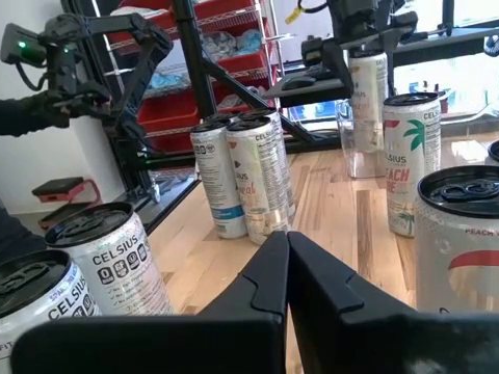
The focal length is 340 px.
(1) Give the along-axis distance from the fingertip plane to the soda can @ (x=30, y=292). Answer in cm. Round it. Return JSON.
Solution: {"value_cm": 4}
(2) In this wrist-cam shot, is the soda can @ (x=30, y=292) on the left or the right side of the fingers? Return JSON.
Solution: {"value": "left"}
